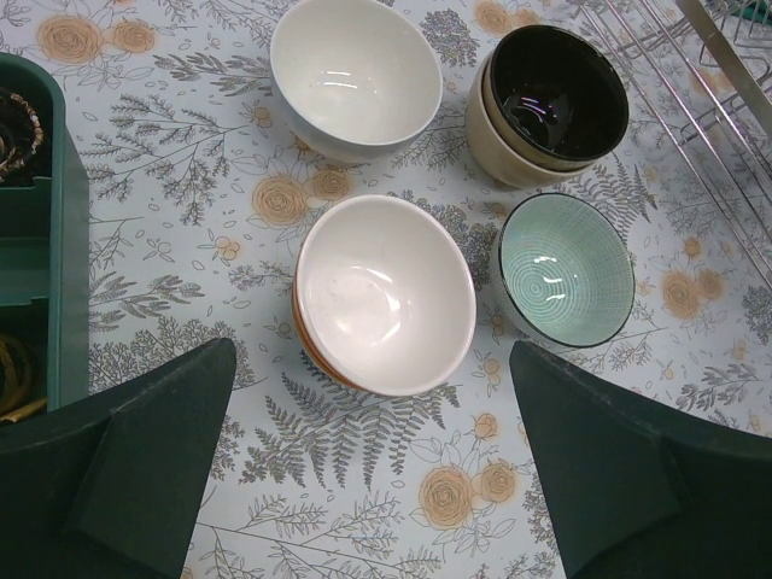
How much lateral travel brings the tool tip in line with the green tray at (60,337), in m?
left: 0.14 m

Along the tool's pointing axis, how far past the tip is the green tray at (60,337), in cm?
3 cm

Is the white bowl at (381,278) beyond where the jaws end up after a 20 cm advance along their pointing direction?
no

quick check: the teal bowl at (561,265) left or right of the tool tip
right

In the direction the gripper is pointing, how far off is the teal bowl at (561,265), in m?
0.17 m

